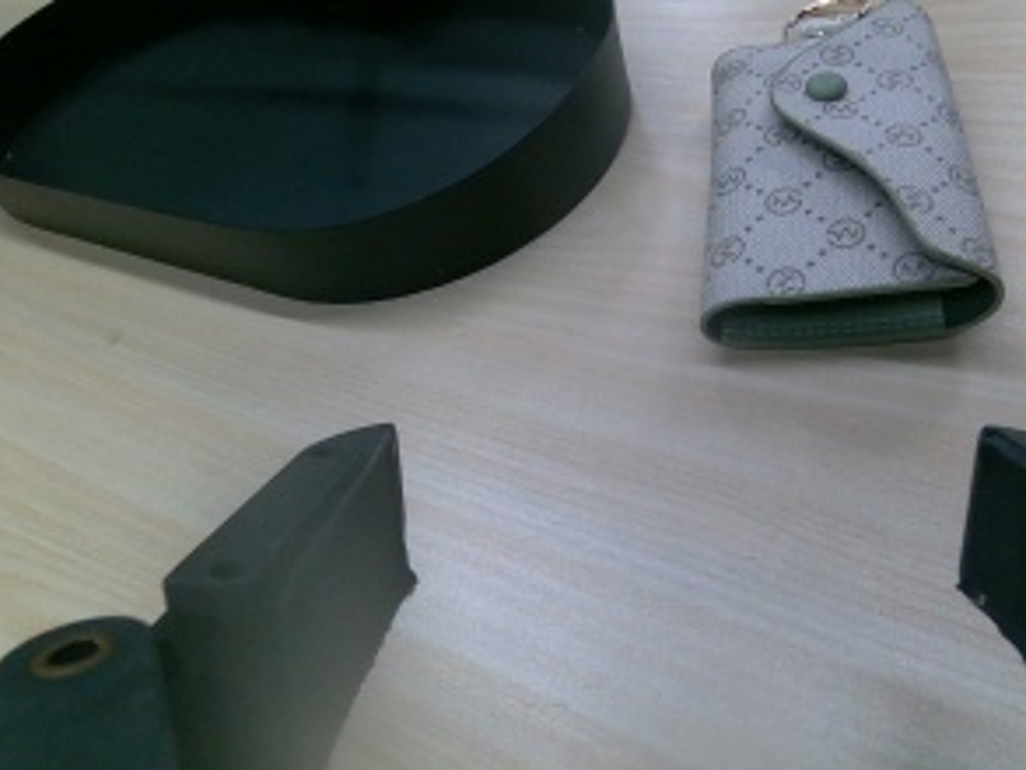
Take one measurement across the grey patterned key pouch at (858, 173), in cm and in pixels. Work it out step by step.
Real size ≈ 6.0 cm
Opposite edges: (716, 173), (971, 173)
Size in pixels = 971 − 716 = 255 px
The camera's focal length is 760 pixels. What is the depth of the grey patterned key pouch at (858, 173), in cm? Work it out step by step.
Distance from the camera = focal length × real size / size in pixels = 760 × 6.0 / 255 = 17.9 cm
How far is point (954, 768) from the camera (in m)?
0.13
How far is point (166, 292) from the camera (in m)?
0.25
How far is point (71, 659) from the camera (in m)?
0.06
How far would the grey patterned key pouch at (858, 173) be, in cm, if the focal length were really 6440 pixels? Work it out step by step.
Distance from the camera = focal length × real size / size in pixels = 6440 × 6.0 / 255 = 151.5 cm
